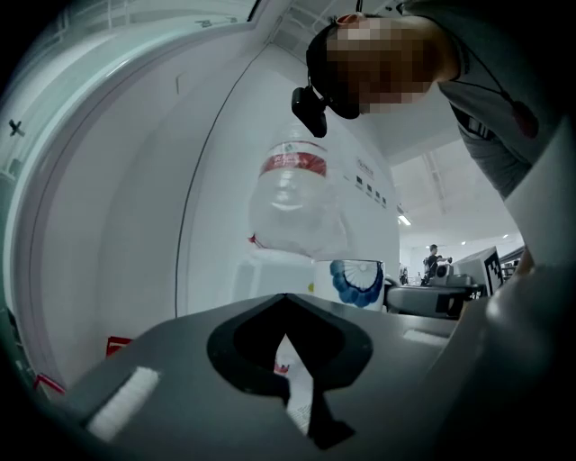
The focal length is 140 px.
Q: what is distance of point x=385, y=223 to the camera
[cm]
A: 108.9
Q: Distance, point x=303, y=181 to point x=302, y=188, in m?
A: 0.019
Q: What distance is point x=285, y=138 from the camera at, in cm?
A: 34.2
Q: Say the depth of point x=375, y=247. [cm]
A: 93.1
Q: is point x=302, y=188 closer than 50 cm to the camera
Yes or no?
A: Yes.
